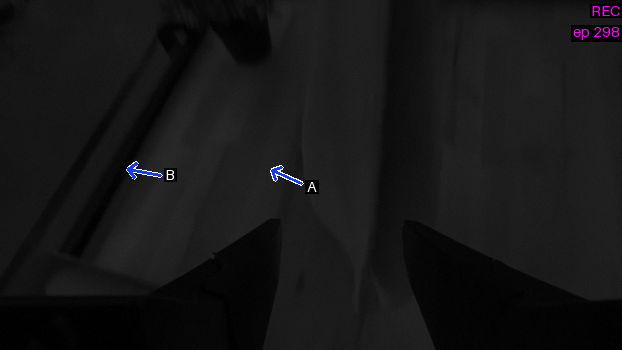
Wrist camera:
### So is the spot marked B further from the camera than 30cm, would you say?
Yes.

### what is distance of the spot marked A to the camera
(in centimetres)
39.4cm.

